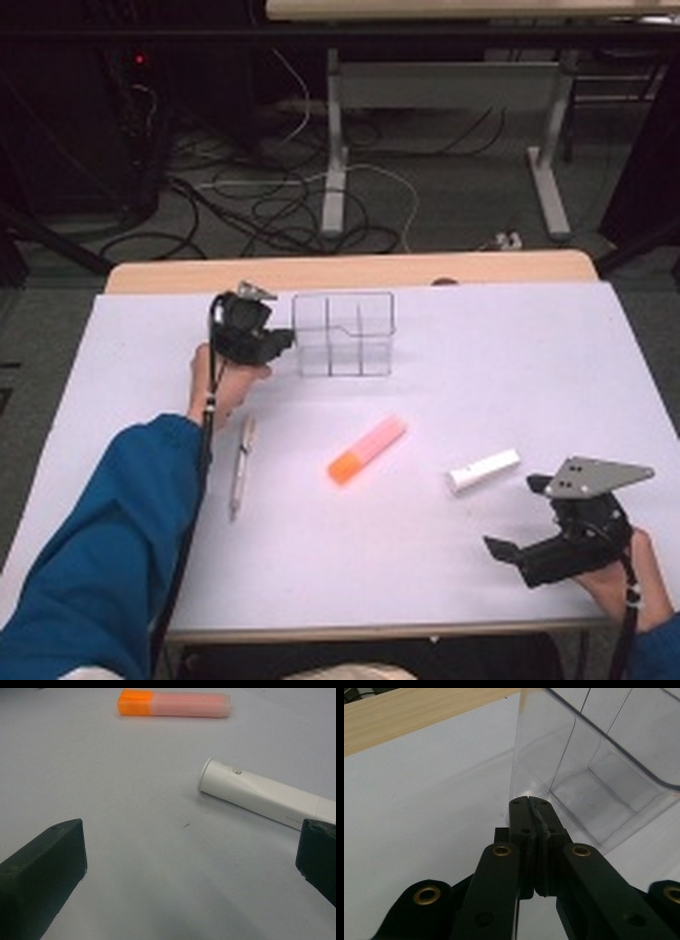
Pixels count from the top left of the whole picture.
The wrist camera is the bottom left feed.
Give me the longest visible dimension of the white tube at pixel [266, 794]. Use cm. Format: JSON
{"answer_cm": 8.7}
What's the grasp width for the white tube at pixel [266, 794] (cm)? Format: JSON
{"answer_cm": 2.4}
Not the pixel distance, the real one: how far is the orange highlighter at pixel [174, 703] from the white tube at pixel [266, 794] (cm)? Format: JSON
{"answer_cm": 13.9}
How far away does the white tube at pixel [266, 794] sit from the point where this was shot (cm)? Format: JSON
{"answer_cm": 14.7}
